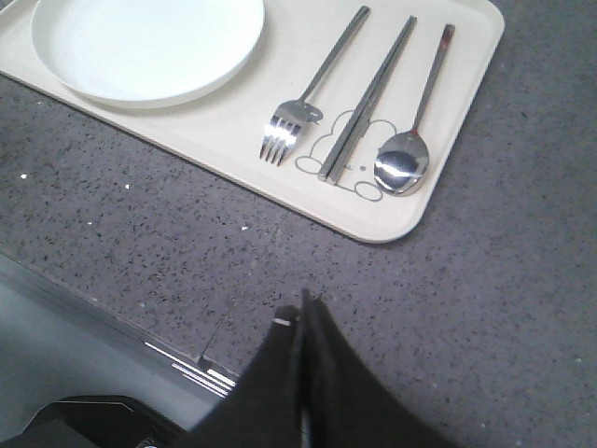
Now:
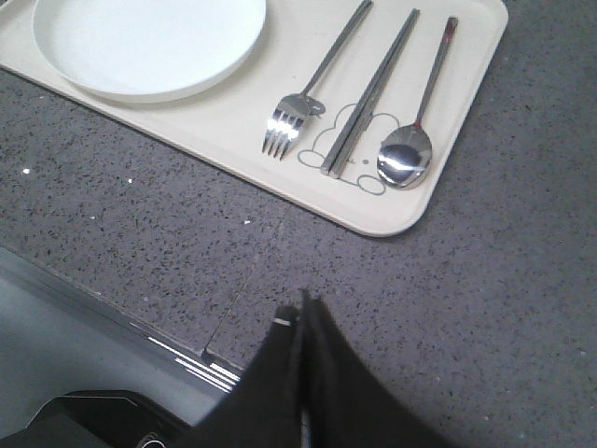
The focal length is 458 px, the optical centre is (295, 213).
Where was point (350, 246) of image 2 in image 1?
[347, 253]
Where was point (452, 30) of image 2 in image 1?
[449, 37]
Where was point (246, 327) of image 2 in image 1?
[243, 333]
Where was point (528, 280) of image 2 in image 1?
[524, 287]
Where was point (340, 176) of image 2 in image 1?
[337, 183]
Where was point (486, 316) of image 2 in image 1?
[483, 323]
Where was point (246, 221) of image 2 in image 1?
[244, 227]
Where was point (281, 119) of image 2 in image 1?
[278, 125]
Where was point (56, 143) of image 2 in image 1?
[53, 148]
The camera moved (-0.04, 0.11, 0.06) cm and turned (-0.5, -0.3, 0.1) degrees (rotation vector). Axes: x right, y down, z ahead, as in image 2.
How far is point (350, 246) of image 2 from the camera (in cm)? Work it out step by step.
Match in image 1: (347, 253)
Lens distortion: small
Corrected for the turn = (347, 253) rotated by (0.5, 0.3, -0.1) degrees = (349, 249)
Parallax in y = 249 - 246 = 3 px, too small to triangulate
Depth by eye ~ 30.2 cm
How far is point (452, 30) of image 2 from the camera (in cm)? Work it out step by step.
Match in image 1: (449, 37)
Lens distortion: small
Corrected for the turn = (449, 37) rotated by (0.5, 0.3, -0.1) degrees = (452, 32)
Parallax in y = 32 - 30 = 2 px, too small to triangulate
Depth by eye ~ 39.3 cm
